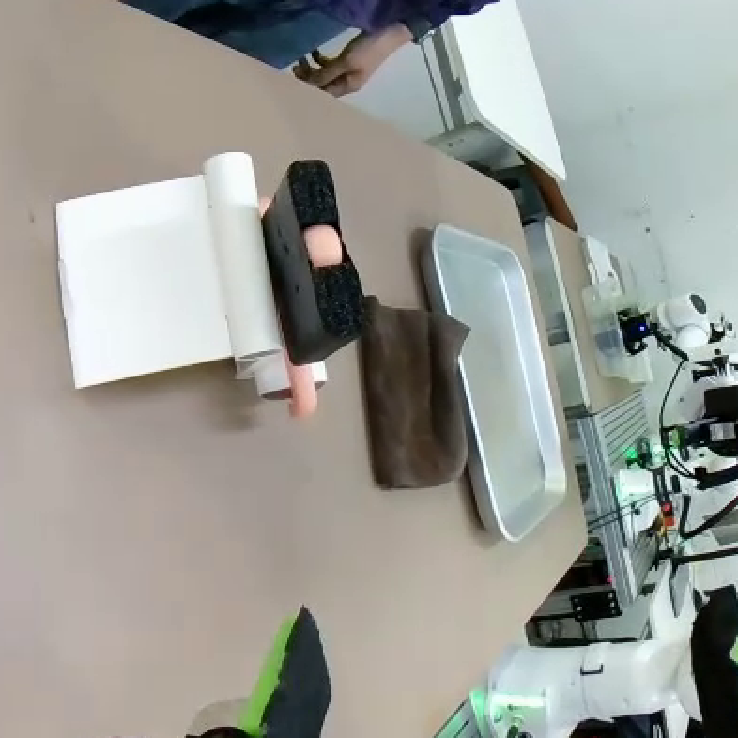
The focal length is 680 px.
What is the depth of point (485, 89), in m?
1.091
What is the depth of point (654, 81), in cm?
308.6
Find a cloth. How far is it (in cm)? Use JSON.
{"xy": [410, 344], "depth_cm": 62.2}
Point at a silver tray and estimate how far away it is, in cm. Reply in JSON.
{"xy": [474, 273], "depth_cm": 84.5}
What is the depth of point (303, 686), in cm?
11.6
